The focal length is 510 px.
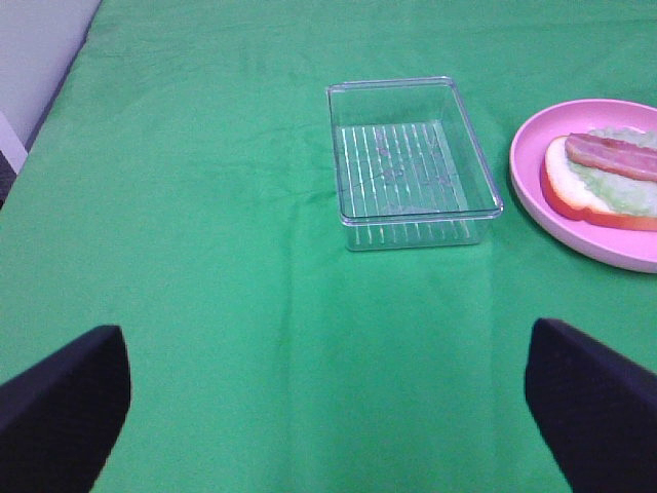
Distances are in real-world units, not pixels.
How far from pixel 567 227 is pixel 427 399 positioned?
18.8 centimetres

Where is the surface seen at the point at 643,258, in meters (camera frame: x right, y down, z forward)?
(0.248, 0.027, 0.400)

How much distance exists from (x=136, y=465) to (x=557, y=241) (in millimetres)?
378

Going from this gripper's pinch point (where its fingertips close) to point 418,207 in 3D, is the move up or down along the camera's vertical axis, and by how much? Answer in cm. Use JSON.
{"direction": "up", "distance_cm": 4.7}

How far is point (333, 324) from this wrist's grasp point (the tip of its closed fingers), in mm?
286

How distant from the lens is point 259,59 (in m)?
0.655

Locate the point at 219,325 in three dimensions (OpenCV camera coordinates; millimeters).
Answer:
(-85, 81, 404)

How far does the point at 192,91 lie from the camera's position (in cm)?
61.1

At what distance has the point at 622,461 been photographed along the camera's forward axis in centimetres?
8.7

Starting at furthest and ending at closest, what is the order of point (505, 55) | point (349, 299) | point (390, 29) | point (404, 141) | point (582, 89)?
point (390, 29) > point (505, 55) > point (582, 89) > point (404, 141) > point (349, 299)

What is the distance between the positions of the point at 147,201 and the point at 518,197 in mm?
352

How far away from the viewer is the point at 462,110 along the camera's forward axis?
49.8 centimetres

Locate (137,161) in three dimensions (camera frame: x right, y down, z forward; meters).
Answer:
(-0.198, -0.065, 0.533)

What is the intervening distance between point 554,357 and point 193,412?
0.308 meters

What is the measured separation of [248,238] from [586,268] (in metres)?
0.293

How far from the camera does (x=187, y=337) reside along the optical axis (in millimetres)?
398

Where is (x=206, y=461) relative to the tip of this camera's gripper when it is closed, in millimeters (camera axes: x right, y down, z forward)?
(-79, 126, 219)

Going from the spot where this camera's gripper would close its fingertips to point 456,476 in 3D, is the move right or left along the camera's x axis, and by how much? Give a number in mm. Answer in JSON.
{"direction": "right", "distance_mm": 84}

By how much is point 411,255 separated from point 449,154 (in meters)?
0.138

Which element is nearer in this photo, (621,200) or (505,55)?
(621,200)

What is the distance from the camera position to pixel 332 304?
414mm

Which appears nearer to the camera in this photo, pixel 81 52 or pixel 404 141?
pixel 404 141

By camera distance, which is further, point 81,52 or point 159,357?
point 81,52

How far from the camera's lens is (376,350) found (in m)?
0.387

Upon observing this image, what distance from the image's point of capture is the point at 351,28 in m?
0.702

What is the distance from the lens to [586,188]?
0.459 meters

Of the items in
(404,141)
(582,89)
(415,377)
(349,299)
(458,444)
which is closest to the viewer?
(458,444)
